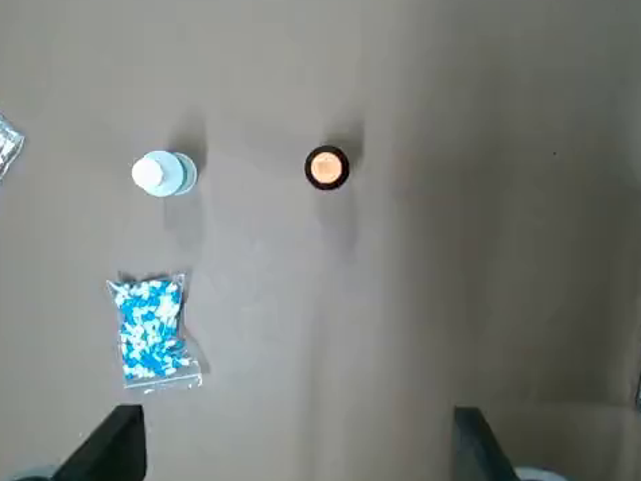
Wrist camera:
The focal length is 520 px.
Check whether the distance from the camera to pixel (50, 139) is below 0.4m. no
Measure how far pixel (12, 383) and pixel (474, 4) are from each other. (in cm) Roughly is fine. 69cm
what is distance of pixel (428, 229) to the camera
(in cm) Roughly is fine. 59cm
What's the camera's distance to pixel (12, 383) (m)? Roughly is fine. 0.63m
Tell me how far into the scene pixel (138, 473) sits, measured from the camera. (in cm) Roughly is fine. 14cm
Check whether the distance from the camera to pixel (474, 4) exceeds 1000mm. no
